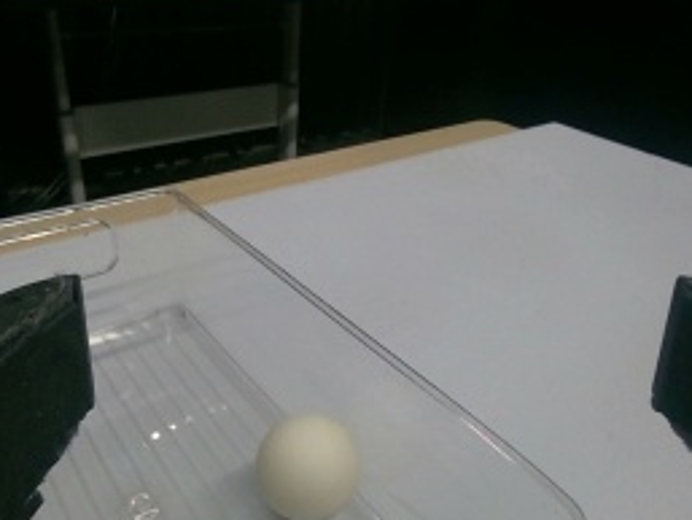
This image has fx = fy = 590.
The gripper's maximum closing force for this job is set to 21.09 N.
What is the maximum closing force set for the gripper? 21.09 N
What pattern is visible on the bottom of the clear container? Parallel ridges or lines.
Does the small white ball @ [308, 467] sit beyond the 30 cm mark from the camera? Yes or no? no
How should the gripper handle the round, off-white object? Grasp it gently around its middle.
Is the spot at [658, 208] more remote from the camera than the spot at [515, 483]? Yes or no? yes
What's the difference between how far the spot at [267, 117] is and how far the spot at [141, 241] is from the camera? 169.6 cm
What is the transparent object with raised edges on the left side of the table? It is a clear plastic tray or bin.
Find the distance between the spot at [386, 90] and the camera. 180.3 cm
